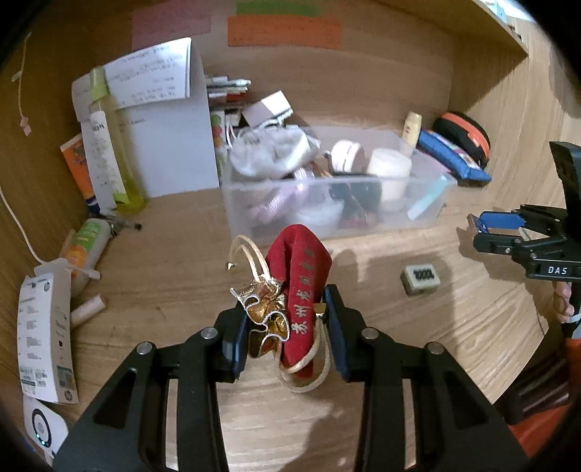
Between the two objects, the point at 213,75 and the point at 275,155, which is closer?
the point at 275,155

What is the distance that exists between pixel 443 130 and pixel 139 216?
1.979 feet

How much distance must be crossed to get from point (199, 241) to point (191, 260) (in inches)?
1.06

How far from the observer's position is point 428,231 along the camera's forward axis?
0.817 feet

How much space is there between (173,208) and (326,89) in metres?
0.342

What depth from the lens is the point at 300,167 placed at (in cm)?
20.4

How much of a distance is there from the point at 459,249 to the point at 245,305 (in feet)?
0.888

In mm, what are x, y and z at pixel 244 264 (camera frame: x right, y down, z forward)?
(-43, 28, 208)

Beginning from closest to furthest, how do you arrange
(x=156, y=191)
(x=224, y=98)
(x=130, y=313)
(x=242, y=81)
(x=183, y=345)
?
1. (x=183, y=345)
2. (x=130, y=313)
3. (x=224, y=98)
4. (x=242, y=81)
5. (x=156, y=191)

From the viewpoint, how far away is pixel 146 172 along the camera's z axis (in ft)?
0.877

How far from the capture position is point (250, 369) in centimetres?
13.6

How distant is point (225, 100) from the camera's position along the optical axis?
239mm

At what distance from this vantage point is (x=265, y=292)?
95 millimetres

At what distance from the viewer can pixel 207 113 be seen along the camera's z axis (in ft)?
0.776

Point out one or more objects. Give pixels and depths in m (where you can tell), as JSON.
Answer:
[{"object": "clear plastic bin", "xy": [429, 196]}, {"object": "red drawstring pouch", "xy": [303, 291], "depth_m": 0.095}, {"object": "mahjong tile", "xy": [421, 280], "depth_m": 0.175}]

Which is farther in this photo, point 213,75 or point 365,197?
point 213,75

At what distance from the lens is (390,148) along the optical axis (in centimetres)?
32.1

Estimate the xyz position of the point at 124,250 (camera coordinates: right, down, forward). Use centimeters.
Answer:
(-20.0, 1.9, 21.3)
